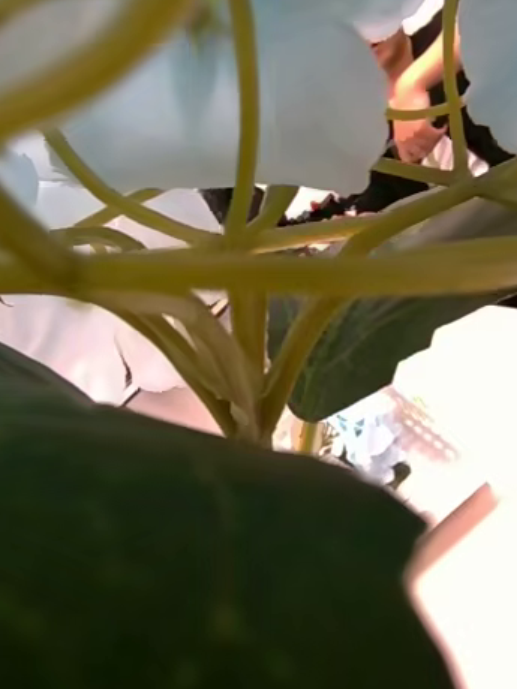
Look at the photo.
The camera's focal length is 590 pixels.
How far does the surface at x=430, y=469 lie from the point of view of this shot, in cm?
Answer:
61 centimeters
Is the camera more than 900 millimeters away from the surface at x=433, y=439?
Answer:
No
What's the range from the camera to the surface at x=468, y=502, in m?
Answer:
0.55 meters
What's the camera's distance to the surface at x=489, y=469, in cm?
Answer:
56 centimeters
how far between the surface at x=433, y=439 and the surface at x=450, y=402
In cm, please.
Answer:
7 centimeters
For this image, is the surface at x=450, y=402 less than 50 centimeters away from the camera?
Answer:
No
